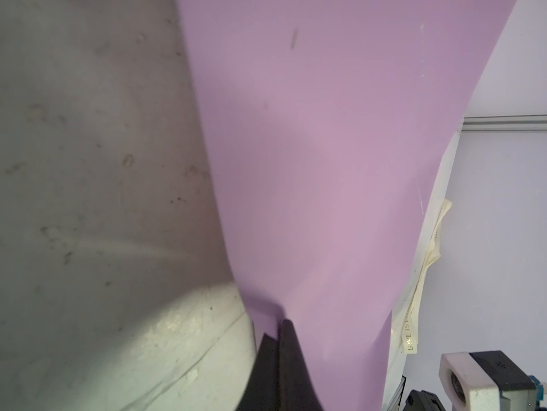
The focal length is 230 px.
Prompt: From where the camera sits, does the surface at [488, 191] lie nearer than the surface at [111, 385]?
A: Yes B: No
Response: B

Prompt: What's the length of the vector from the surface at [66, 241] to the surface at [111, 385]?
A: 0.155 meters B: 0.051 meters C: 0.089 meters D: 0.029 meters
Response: B

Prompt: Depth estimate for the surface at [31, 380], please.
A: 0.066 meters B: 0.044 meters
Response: A

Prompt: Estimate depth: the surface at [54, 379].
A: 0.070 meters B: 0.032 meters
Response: A

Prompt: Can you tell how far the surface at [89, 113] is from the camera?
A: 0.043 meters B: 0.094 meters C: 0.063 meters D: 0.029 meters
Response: C

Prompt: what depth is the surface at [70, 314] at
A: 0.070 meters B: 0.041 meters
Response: A

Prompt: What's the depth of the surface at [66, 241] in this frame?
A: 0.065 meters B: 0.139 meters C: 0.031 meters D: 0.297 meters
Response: A

